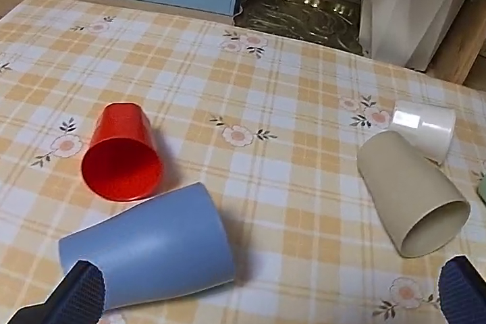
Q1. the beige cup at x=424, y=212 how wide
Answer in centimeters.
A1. Roughly 6.3 cm

